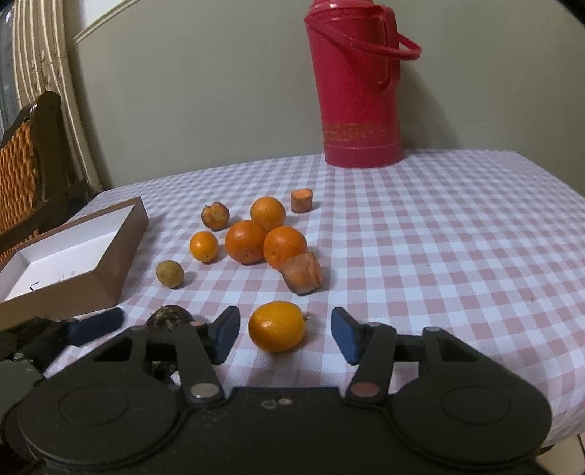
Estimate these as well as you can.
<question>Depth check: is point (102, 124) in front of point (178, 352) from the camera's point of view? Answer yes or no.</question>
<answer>no</answer>
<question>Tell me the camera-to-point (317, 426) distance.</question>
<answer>4.6 cm</answer>
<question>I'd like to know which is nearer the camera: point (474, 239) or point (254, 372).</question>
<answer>point (254, 372)</answer>
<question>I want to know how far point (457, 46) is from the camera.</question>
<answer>37.5 cm</answer>
